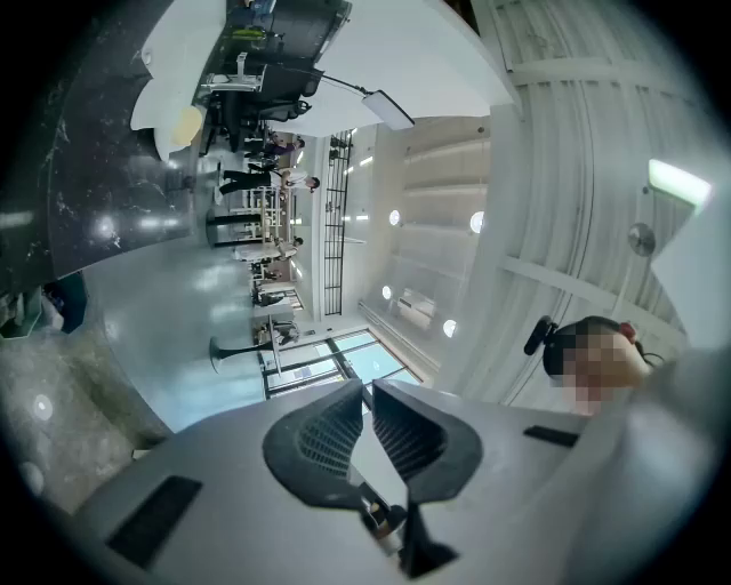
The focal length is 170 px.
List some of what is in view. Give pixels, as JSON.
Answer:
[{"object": "soap", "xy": [189, 125]}]

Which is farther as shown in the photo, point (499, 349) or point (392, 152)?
point (392, 152)

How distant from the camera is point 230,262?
305.5 centimetres

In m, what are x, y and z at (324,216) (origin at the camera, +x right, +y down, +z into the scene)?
(-1.574, -2.800, 5.810)

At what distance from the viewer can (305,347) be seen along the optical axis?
5766mm

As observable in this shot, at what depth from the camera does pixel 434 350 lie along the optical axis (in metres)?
5.78

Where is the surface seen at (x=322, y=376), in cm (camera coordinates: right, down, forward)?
(-139.1, 250.7, 484.1)

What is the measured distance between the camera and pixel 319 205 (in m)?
5.56

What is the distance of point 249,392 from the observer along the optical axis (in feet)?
8.69

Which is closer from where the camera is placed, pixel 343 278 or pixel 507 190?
pixel 507 190

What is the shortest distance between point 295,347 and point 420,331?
4.80 meters

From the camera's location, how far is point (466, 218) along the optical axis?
484.1 cm

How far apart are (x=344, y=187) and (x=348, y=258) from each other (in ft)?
9.58

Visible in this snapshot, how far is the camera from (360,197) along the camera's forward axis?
701.4 cm

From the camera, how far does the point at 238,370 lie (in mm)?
2375

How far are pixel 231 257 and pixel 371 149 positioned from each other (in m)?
6.75

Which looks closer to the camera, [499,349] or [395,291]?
[499,349]

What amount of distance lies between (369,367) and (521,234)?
17.604 feet
